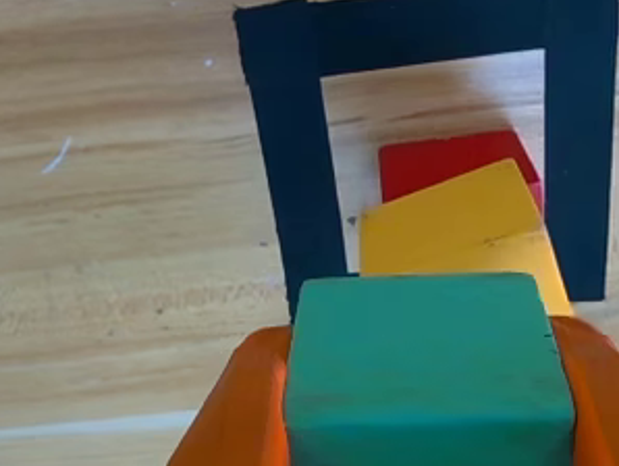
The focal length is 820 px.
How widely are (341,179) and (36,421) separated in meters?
0.140

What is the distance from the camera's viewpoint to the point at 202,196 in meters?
0.249

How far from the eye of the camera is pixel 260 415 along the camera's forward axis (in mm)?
110

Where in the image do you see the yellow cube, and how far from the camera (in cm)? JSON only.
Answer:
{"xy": [462, 227], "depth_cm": 17.4}

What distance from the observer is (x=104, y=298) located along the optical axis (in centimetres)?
26.6

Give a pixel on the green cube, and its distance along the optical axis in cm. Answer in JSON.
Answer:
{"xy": [426, 398], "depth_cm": 11.1}

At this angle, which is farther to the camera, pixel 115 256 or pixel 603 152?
pixel 115 256

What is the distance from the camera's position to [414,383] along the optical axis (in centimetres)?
11.4

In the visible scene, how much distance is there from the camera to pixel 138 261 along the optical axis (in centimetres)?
25.9

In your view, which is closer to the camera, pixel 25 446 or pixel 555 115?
pixel 555 115

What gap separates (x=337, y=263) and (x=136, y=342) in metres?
0.073

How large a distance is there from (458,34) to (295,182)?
62mm

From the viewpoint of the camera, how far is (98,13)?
0.227m

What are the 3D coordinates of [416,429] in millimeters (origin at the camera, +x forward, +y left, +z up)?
(109, -15, -27)

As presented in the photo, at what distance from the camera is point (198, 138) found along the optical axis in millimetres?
241

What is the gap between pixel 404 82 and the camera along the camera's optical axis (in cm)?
23.1

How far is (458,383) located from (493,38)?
13.7cm

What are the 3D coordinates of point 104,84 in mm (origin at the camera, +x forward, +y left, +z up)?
(236, 56, 41)

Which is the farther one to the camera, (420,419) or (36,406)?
(36,406)
